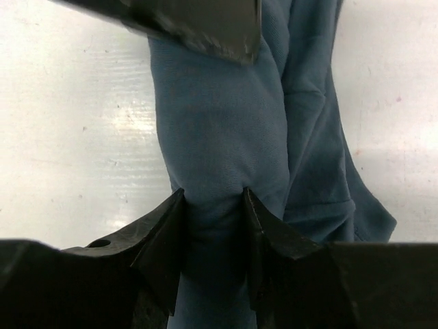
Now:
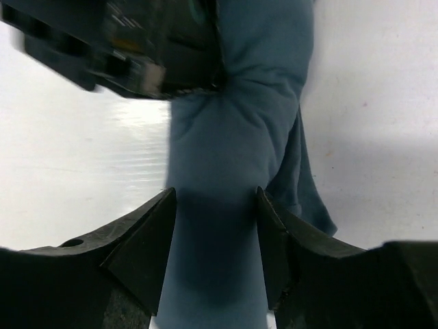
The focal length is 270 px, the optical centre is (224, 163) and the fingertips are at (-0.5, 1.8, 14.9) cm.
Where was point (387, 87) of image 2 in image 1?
[423, 81]
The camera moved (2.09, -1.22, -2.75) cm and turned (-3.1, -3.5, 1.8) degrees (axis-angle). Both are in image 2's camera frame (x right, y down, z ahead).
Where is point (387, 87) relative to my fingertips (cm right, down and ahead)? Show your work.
Same point in image 1: (423, 81)
Lens distortion: small
With the camera's turn undone = (423, 81) rotated by (3.1, 3.5, -1.8) degrees = (451, 53)
Disparity in x = 451 - 387 = 64 px
Pixels from centre = 451 - 224 = 227 px
Depth = (focal length * move right - pixels from centre * move ahead) / disparity = (270 * 2.09 - 227 * (-2.75)) / 64 = (564.3 - (-624.25)) / 64 = 1188.55 / 64 = 18.6 cm
Right of the camera ~ 11.4 cm
Down from the camera ~ -5.3 cm
From the fingertips = (right, down, depth) - fingertips = (11.4, -5.3, 18.6) - (-0.5, 1.8, 14.9) = (11.9, -7.1, 3.7) cm
Is that point where the fingertips would close? no
